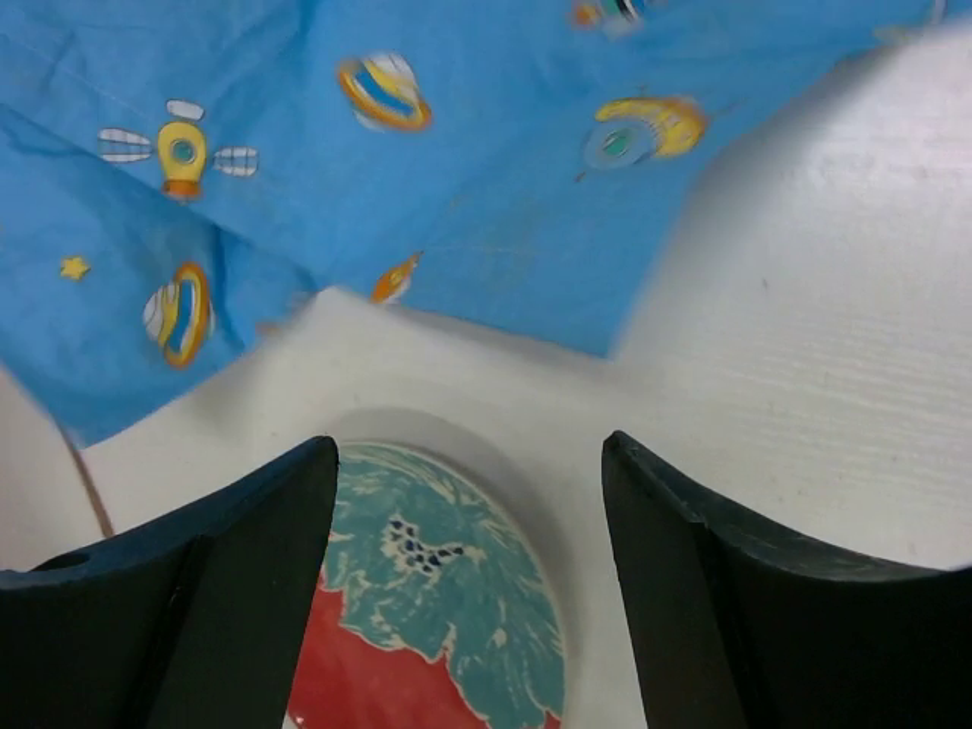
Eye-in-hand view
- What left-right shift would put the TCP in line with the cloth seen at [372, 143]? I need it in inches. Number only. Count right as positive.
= -2.1
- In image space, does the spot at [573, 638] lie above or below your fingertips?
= below
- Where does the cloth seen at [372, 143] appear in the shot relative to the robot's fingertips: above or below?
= above
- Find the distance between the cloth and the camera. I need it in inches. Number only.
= 12.3
